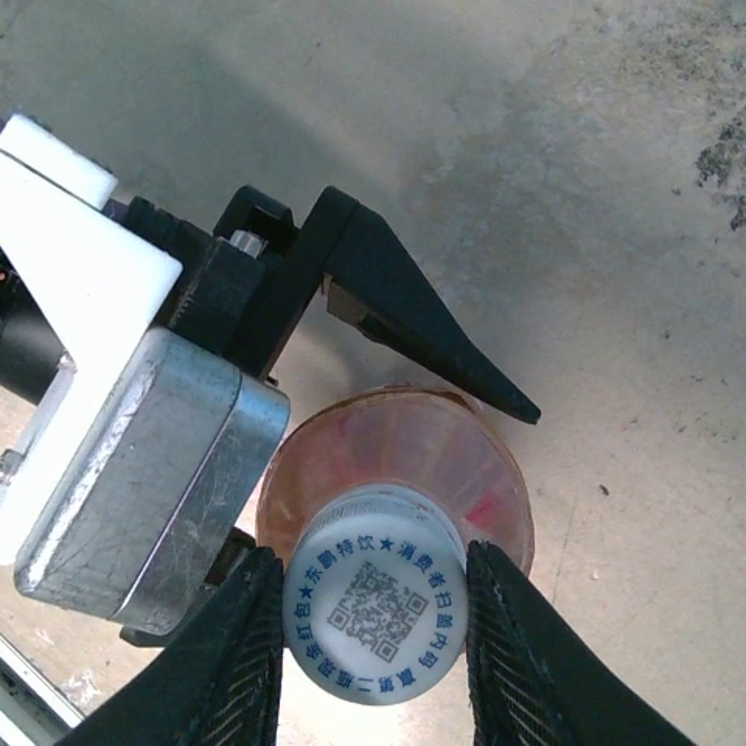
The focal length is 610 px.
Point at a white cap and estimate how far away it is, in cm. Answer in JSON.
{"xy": [375, 582], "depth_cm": 9.4}
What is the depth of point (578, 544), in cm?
27.2
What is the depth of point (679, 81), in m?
0.275
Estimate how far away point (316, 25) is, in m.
0.289
